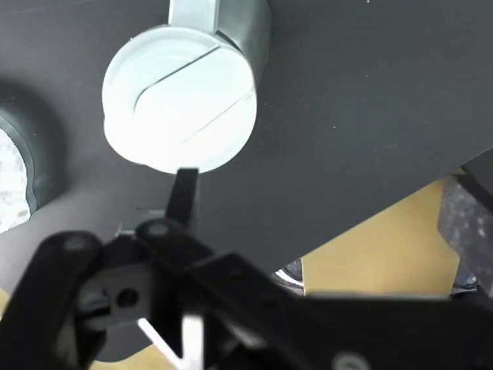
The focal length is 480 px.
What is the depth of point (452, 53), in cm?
47.8
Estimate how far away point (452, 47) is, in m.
0.476
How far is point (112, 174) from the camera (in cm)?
57.3
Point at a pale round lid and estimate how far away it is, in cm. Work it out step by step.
Position in the image: (177, 95)
Opposite edges: (102, 99), (256, 99)
Span in pixels = 256 - 102 = 154 px
True span ~ 8.6 cm
Depth = focal length * true span / span in pixels = 480 * 8.6 / 154 = 26.8 cm
